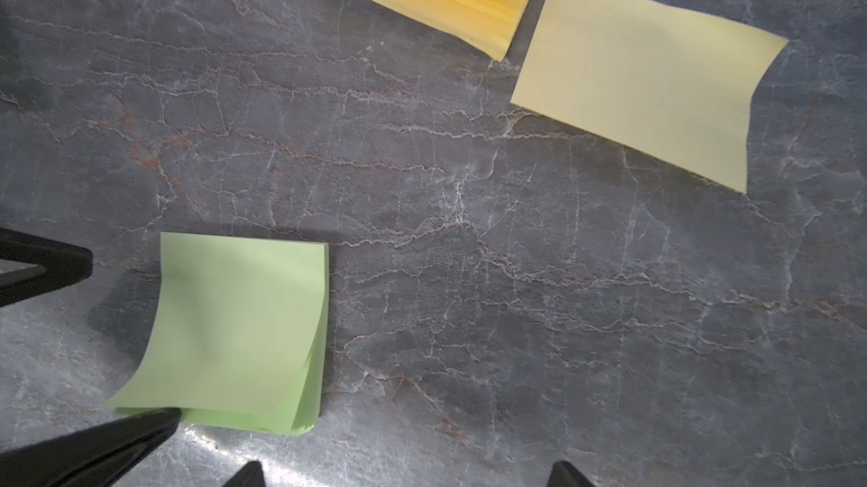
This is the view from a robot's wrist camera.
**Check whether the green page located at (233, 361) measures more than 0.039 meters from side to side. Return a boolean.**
True

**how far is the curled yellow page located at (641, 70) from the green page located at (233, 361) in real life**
~0.225 meters

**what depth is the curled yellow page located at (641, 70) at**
~0.157 meters

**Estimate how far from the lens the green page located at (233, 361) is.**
~0.153 meters

